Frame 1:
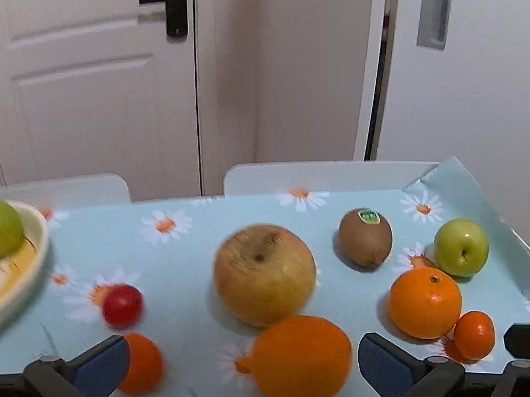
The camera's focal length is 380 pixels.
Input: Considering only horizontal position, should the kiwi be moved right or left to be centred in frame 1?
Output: Left
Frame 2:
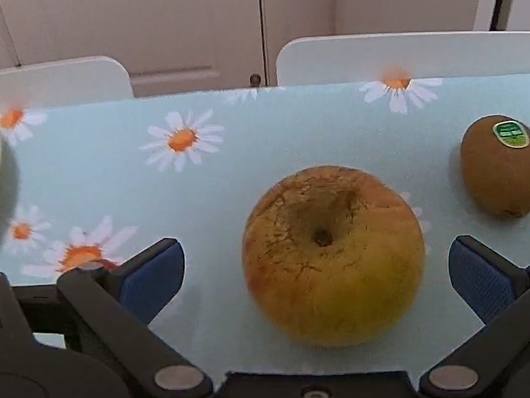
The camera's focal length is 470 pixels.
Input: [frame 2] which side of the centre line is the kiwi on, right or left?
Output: Right
